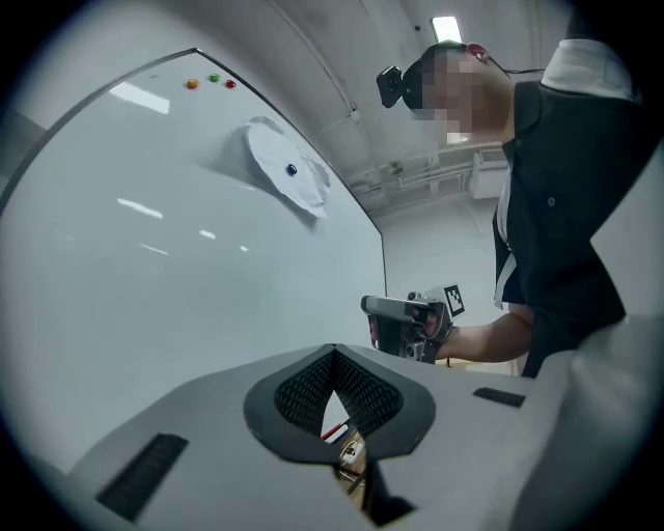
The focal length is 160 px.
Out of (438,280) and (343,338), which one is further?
(438,280)

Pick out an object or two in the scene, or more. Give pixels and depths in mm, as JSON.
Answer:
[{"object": "sheet", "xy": [285, 171], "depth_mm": 350}]

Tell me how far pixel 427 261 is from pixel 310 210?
232.5 centimetres

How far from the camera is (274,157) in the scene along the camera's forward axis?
1.061 ft

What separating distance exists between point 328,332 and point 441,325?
266 millimetres

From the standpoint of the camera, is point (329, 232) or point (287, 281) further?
point (329, 232)

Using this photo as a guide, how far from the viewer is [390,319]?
9.13 inches

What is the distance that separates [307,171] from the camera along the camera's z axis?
1.394ft

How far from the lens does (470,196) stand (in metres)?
2.06

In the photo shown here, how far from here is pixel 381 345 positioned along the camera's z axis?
237mm

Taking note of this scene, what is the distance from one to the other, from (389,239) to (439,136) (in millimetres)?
1701

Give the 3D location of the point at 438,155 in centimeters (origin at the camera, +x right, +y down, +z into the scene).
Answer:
(146.7, -153.2, 165.6)

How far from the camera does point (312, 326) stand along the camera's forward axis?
0.35m

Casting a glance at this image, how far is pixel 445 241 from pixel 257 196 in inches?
104.86

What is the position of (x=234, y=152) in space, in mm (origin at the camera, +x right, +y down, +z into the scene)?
(-192, -222, 240)

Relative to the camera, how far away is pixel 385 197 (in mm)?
2471

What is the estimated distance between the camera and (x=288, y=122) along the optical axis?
0.40 meters
